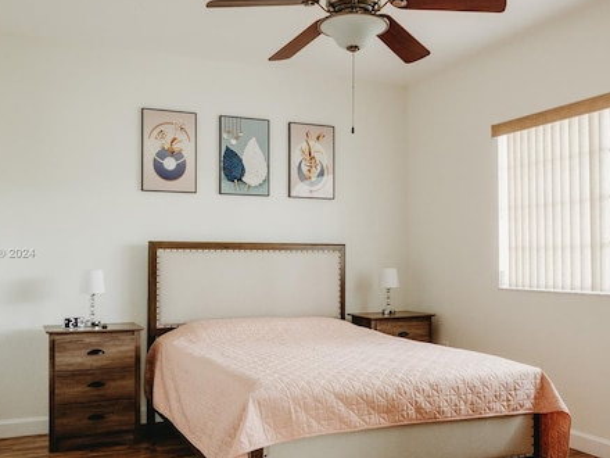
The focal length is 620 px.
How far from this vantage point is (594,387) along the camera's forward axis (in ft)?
12.3

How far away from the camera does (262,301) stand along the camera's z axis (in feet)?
15.6

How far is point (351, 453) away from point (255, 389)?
54 cm

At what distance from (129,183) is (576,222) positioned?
311 centimetres

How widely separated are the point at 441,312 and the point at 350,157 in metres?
1.54

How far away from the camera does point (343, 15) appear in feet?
9.12

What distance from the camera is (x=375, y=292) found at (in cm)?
540

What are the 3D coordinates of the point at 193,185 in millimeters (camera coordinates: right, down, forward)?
(-852, -331, 4719)

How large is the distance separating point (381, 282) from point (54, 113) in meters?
2.80

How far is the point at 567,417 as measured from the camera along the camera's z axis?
3100 millimetres

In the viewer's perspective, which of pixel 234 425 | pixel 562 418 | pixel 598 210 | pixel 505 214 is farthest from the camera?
pixel 505 214

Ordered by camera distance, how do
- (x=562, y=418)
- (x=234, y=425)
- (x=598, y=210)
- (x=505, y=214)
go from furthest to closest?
(x=505, y=214), (x=598, y=210), (x=562, y=418), (x=234, y=425)

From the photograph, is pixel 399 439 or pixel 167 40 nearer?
pixel 399 439

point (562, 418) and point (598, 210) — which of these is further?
point (598, 210)

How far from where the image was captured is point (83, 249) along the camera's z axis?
4.38 metres

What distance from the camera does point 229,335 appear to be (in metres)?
4.17

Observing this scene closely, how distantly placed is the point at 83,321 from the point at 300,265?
1685 mm

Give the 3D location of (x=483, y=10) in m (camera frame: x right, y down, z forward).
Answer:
(0.80, -0.98, 2.82)

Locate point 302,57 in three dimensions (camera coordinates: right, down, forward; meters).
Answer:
(-0.02, -1.31, 4.80)

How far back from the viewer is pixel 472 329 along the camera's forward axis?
481 cm

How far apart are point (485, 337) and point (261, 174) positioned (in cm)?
216

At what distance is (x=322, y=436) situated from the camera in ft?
8.67

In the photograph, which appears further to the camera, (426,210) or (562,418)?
(426,210)
